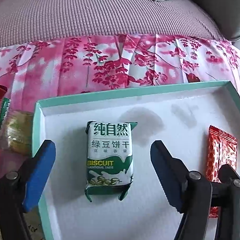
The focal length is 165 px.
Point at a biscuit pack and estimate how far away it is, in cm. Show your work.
Location: (110, 157)
Edges: (86, 161), (133, 162)
Span in pixels = sqrt((133 - 86)**2 + (162 - 161)**2) = 47 px
Real span ~ 4.1 cm
Depth = focal length * real span / span in pixels = 165 * 4.1 / 47 = 14.4 cm
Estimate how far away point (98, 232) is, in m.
0.120
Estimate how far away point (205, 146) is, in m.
0.177
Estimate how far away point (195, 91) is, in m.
0.211
